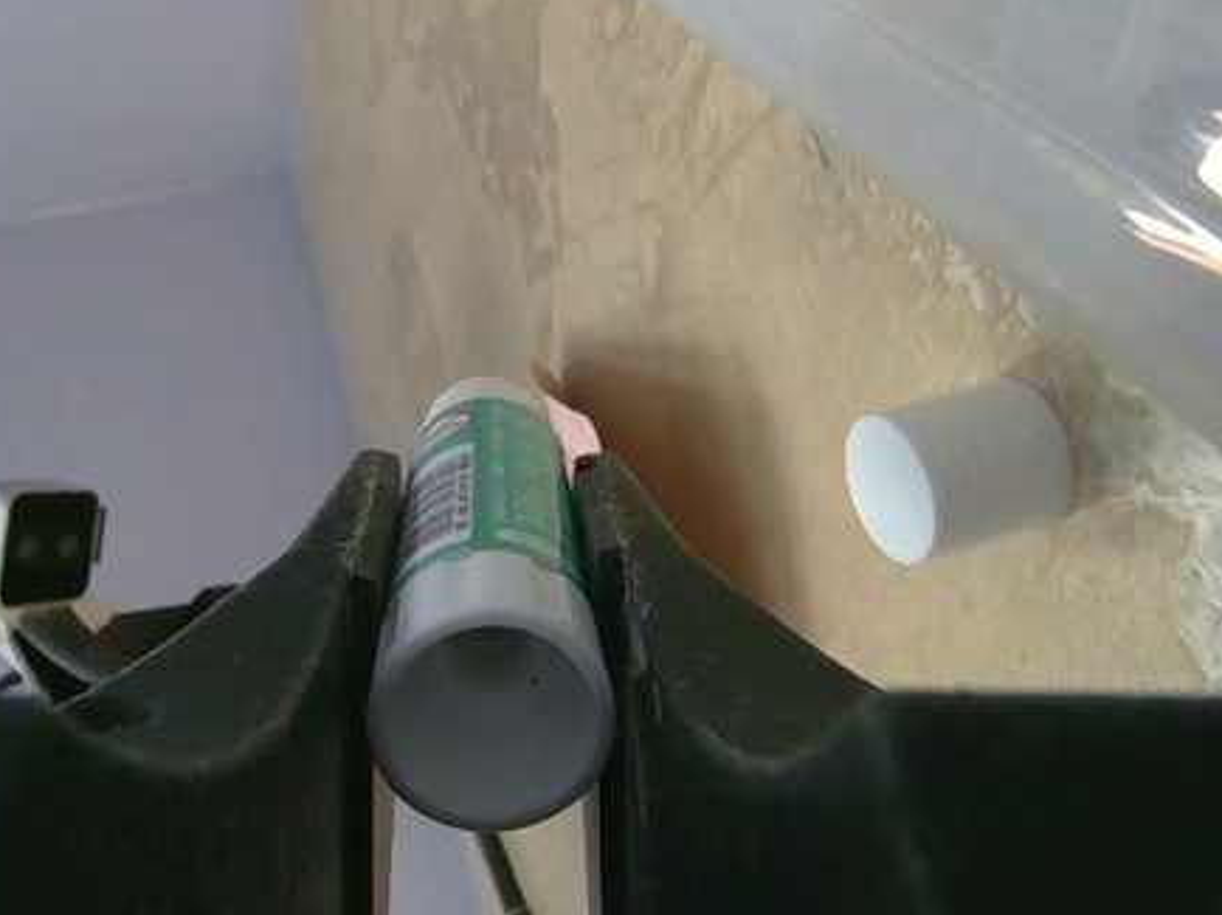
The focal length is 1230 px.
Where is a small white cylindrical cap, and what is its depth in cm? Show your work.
Location: (958, 460)
Endpoints: (853, 501), (1066, 437)
Size in pixels = √((1066 - 853)² + (501 - 437)²) = 222 px
Actual size ≈ 2.7 cm
Depth = focal length × actual size / size in pixels = 1230 × 2.7 / 222 = 15.0 cm
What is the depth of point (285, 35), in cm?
79.3
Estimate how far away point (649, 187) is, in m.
0.264
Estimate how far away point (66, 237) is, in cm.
94.7
